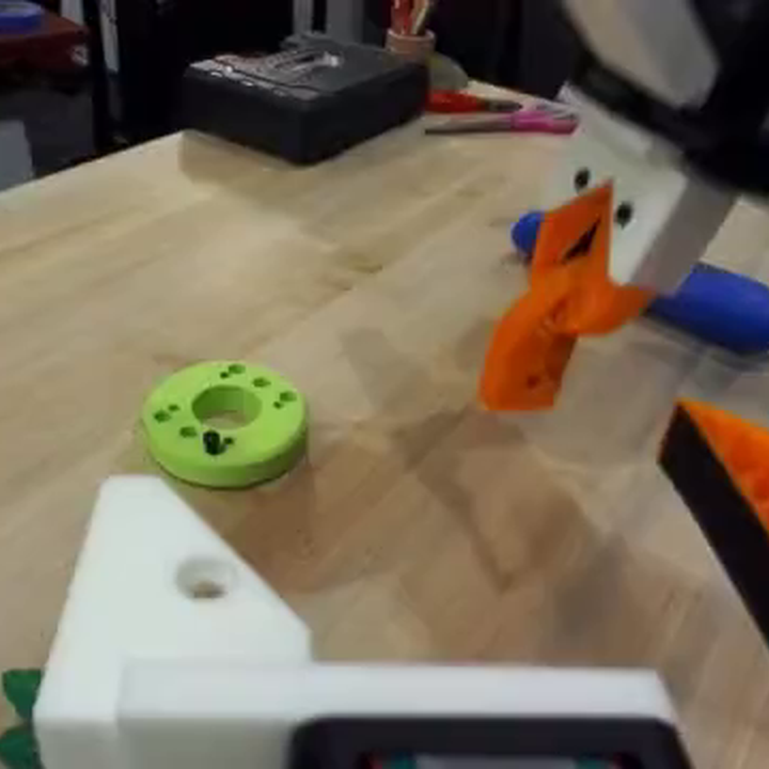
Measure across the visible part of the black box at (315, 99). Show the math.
Actual size ≈ 23.5 cm
Edge pixels: (186, 67), (404, 122)
Apparent size = √((404 − 186)² + (122 − 67)²) = 225 px
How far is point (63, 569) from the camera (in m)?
0.35
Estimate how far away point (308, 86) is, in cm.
74.8
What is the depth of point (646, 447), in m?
0.45
